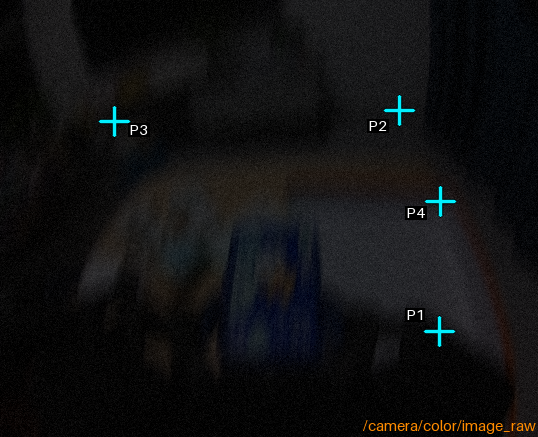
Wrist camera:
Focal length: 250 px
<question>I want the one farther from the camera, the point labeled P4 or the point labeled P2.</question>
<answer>The point labeled P2</answer>
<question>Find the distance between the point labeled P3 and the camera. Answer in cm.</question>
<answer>123.2 cm</answer>
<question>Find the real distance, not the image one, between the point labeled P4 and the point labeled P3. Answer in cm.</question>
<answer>168.7 cm</answer>
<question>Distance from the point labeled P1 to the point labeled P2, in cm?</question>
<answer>177.2 cm</answer>
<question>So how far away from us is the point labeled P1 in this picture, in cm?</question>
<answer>6.8 cm</answer>
